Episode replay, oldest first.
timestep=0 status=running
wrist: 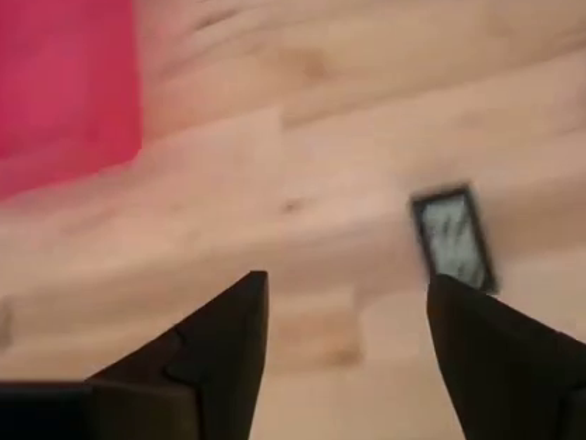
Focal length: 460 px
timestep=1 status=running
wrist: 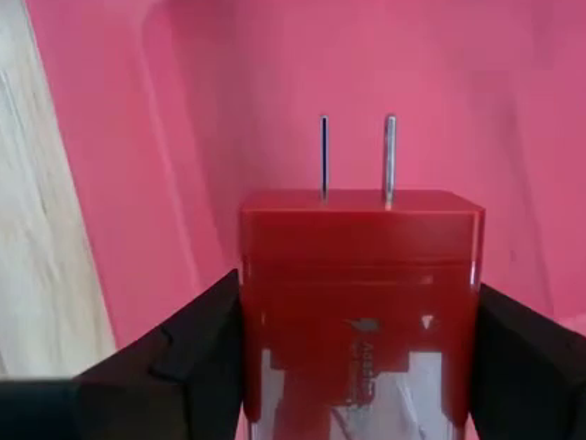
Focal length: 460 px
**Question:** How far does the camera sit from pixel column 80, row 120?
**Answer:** I'd estimate 18.1 centimetres.

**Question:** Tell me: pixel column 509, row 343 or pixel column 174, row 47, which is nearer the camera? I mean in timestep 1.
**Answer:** Pixel column 509, row 343 sits closer.

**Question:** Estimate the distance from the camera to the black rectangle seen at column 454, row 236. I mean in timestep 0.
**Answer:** Around 25.1 centimetres.

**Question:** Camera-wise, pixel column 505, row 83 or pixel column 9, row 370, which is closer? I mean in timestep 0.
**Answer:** It looks like pixel column 505, row 83 is nearer.

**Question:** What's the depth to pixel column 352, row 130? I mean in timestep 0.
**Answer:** Approximately 29.4 centimetres.

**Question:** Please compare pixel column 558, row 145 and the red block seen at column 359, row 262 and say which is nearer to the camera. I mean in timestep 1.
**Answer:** The red block seen at column 359, row 262 is the nearer one.

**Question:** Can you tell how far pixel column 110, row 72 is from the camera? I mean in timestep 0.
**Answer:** Depth: 31.2 centimetres.

